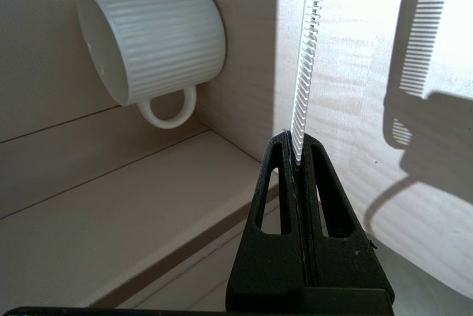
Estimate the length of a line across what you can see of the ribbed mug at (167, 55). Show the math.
True size: about 12.6 cm
Opposite edges: (91, 60), (226, 52)
Size in pixels = sqrt((226 - 91)^2 + (60 - 52)^2) = 135 px
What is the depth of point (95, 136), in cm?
30.2
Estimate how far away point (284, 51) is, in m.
0.231
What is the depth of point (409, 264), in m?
0.224
